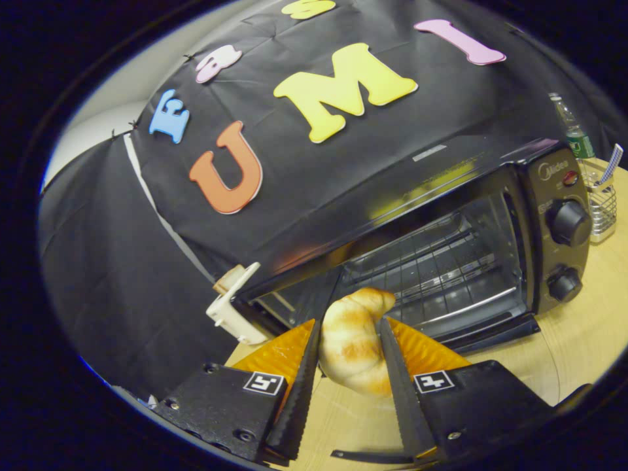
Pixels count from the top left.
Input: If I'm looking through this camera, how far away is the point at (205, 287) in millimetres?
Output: 739 mm
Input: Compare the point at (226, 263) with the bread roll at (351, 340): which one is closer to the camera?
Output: the bread roll at (351, 340)
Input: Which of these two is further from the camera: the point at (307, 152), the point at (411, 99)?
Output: the point at (307, 152)
